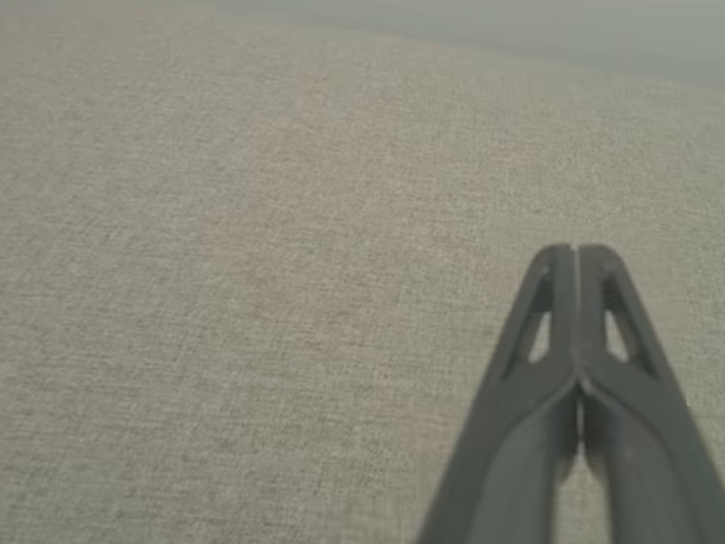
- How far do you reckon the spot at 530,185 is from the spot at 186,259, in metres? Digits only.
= 0.139
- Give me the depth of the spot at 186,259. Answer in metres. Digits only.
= 0.281
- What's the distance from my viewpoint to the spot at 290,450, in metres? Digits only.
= 0.220
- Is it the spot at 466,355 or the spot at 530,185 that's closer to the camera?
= spot at 466,355
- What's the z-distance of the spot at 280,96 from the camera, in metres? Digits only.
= 0.376
